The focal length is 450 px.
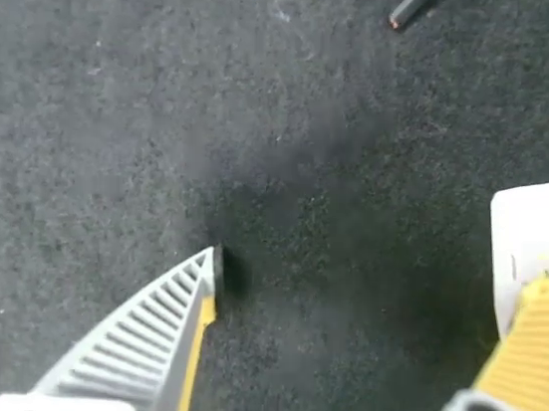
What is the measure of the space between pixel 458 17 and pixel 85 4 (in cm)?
9.2

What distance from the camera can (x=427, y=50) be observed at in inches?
4.57

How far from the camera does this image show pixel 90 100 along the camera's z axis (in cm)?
11.1

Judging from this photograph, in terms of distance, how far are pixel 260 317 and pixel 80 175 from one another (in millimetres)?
62

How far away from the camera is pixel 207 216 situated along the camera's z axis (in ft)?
0.40

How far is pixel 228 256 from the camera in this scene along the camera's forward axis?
0.12 m

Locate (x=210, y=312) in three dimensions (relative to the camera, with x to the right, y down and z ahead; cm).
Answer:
(-1.5, 2.5, 10.8)

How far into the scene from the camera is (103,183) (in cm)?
11.6

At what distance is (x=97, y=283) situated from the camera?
0.12 meters

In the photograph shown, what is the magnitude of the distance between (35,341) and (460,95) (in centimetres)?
13.2

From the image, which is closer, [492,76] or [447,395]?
[492,76]

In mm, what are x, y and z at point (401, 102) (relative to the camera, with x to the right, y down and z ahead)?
(33, -27, 118)

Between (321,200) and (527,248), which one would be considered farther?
(321,200)

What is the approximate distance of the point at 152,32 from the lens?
10.9 centimetres

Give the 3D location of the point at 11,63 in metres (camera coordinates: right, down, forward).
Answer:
(-0.064, -0.035, 0.107)

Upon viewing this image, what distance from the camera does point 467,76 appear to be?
0.12m

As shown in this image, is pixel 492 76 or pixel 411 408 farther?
pixel 411 408

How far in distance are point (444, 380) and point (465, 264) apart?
36mm

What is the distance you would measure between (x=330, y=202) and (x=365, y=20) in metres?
0.05

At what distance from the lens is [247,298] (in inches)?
4.99

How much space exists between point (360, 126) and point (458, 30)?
34mm
